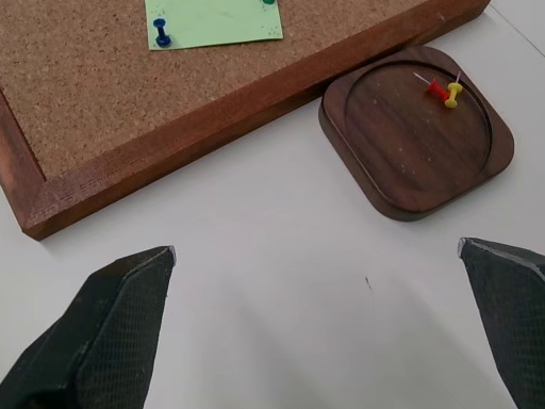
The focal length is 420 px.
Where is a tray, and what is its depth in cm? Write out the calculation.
Location: (418, 149)
Endpoints: (373, 64), (459, 196)
Size in the image = √((459 − 373)² + (196 − 64)²) = 158 px
True size ≈ 8.8 cm
Distance = focal length × true size ÷ size in the image = 420 × 8.8 ÷ 158 = 23.4 cm
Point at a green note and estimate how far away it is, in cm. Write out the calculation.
Location: (215, 12)
Endpoints: (146, 15), (278, 8)
Size in the image = √((278 − 146)² + (15 − 8)²) = 132 px
True size ≈ 7.4 cm
Distance = focal length × true size ÷ size in the image = 420 × 7.4 ÷ 132 = 23.5 cm
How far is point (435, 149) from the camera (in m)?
0.217
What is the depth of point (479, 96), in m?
0.230
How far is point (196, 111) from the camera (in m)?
0.210
